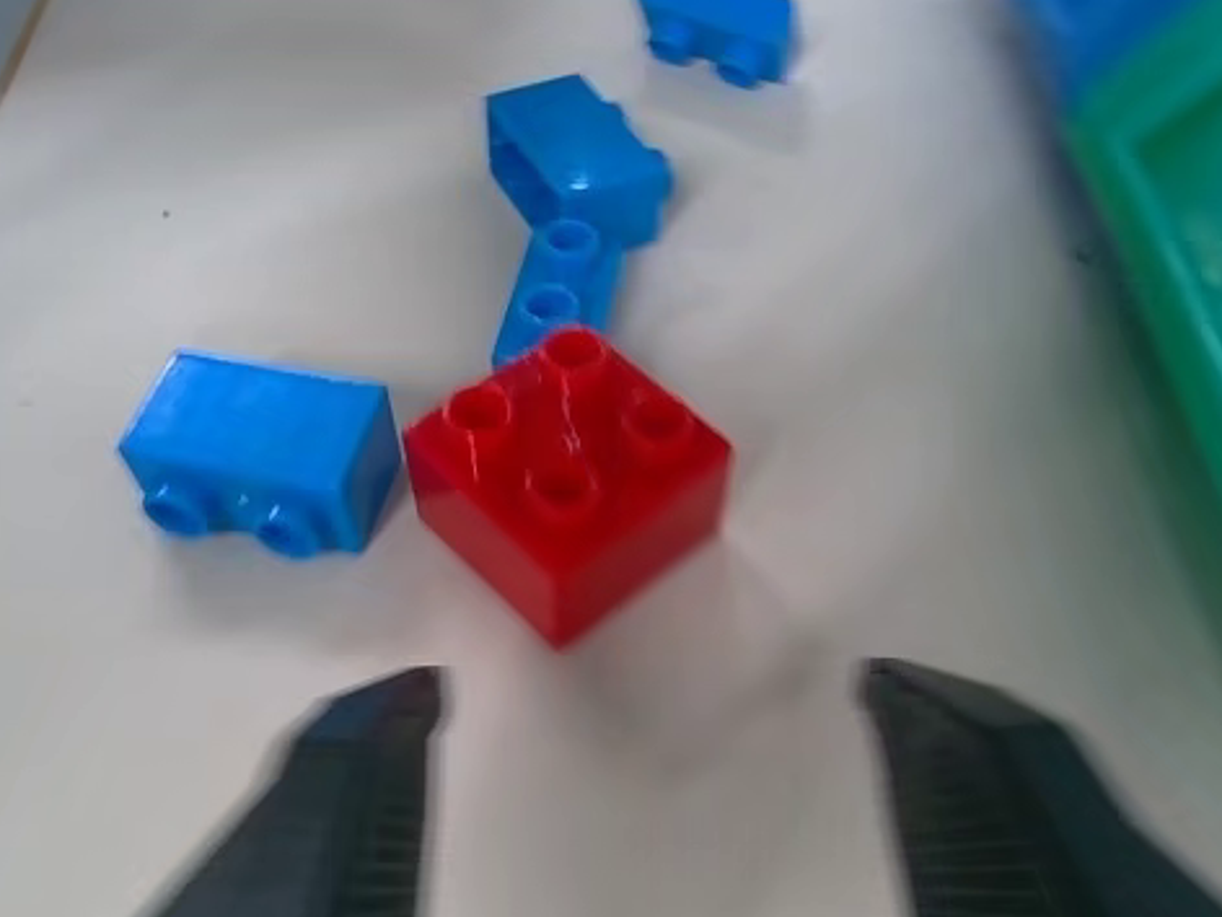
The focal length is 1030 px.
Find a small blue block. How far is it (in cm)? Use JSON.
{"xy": [286, 457], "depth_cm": 13.8}
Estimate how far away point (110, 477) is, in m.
0.156
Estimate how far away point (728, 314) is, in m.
0.177
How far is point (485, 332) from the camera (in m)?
0.172
